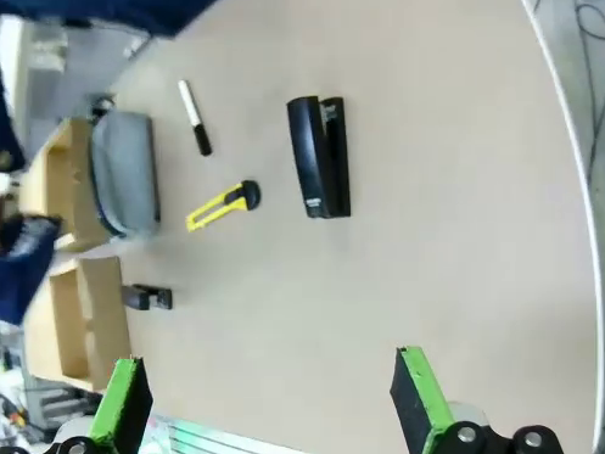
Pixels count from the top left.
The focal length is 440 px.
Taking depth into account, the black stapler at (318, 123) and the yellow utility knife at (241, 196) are 162 millimeters apart.
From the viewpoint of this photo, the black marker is 587 millimeters away.
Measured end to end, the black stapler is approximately 113 millimeters.
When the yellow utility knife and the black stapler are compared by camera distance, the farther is the yellow utility knife.
